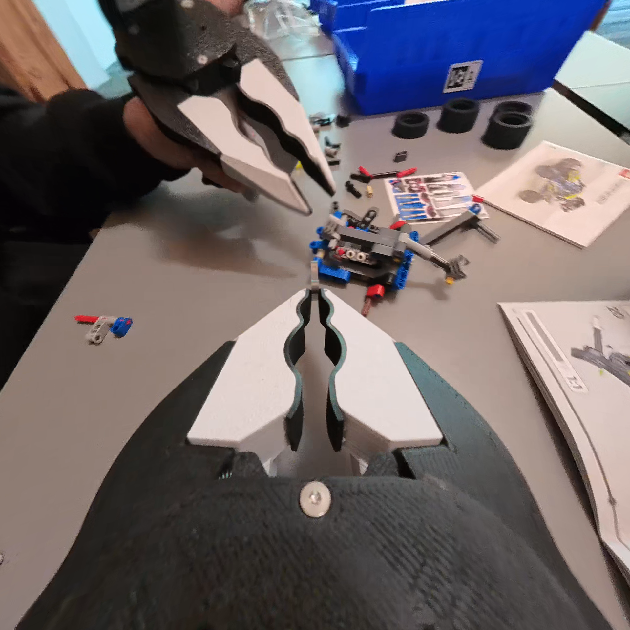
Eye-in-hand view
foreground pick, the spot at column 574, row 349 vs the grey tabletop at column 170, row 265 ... spot at column 574, row 349
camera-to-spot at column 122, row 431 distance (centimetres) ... 16.8
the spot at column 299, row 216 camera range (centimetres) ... 27.0
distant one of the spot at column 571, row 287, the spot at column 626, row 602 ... spot at column 571, row 287
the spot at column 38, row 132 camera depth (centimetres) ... 24.5
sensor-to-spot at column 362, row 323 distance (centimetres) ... 10.4
